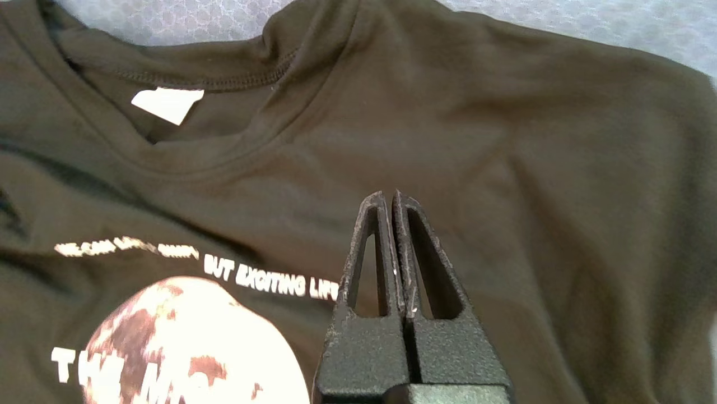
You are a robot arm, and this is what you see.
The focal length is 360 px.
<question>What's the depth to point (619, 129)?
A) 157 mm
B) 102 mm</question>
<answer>A</answer>
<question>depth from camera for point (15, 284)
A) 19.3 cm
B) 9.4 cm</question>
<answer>A</answer>
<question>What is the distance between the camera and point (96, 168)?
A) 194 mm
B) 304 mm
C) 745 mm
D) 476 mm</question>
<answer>A</answer>
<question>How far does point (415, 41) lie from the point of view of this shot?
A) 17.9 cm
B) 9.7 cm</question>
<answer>A</answer>
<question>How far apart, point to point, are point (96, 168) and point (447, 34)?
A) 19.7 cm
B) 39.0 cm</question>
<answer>A</answer>
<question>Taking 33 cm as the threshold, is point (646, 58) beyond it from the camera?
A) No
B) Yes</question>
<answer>A</answer>
